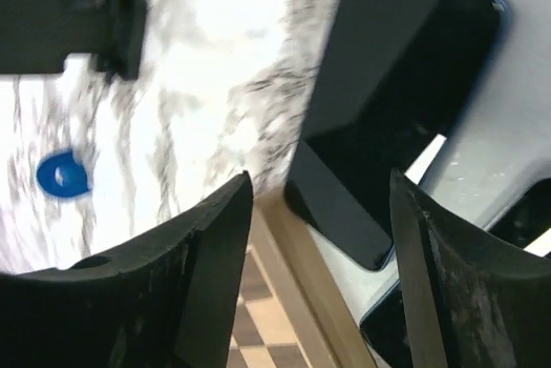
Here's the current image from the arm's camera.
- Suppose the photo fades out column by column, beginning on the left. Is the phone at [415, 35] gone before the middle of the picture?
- No
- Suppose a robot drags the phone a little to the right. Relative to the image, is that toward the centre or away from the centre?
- Away from the centre
